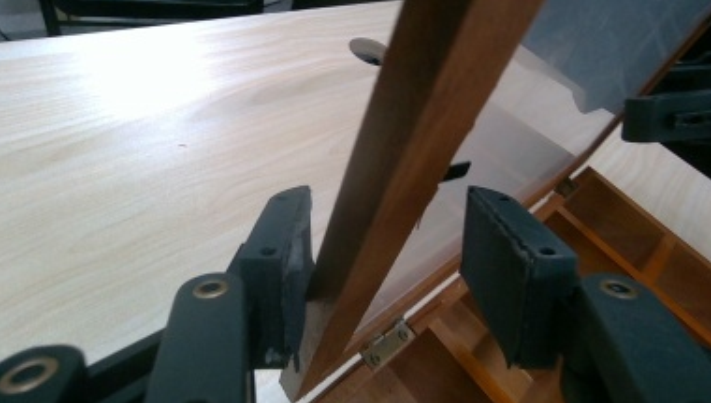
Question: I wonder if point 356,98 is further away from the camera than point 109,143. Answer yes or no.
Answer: Yes.

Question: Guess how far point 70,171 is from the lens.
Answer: I'd estimate 8.7 in.

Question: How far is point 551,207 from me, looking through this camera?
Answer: Somewhere near 9.9 in.

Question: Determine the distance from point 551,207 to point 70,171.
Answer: 11.0 in or so.

